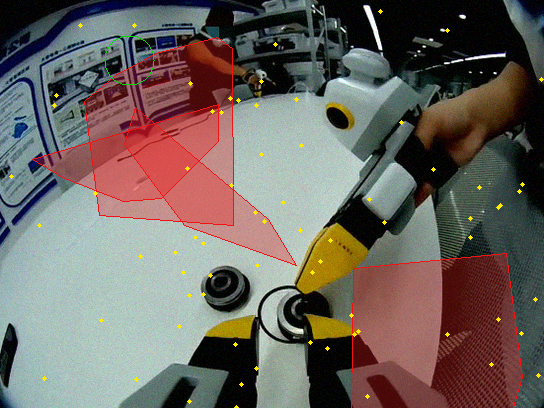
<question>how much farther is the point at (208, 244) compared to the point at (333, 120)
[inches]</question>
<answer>Approx. 3.2 inches.</answer>
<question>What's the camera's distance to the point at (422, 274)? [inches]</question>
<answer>Approx. 6.6 inches.</answer>
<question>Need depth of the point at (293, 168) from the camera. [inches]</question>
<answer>Approx. 15.1 inches.</answer>
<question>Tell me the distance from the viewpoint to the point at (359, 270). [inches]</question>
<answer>Approx. 7.4 inches.</answer>
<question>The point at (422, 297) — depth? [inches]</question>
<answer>Approx. 5.8 inches.</answer>
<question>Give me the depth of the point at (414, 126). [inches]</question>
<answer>Approx. 4.7 inches.</answer>
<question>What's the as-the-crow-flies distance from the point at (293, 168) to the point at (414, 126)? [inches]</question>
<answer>Approx. 10.7 inches.</answer>
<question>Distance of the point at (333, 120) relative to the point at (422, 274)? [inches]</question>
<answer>Approx. 7.0 inches.</answer>
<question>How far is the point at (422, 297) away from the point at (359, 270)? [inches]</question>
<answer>Approx. 2.9 inches.</answer>
